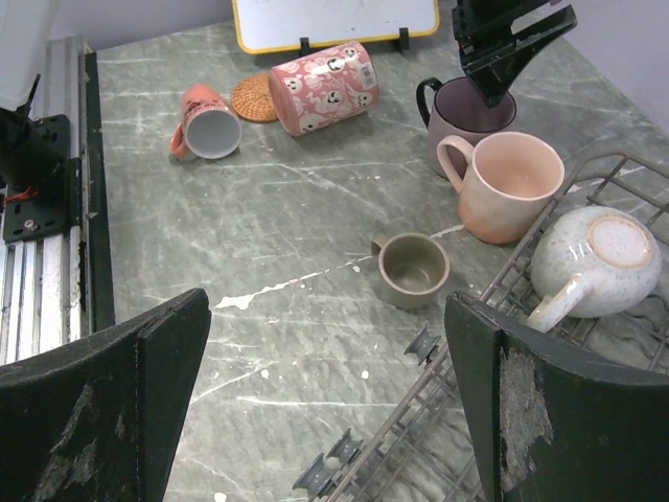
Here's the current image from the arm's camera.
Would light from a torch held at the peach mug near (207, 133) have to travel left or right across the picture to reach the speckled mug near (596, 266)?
right
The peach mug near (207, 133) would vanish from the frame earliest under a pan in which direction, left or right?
right
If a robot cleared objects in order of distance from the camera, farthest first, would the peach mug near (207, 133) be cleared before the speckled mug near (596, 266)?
yes
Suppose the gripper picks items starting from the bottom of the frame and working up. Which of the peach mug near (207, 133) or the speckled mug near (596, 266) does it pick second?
the peach mug
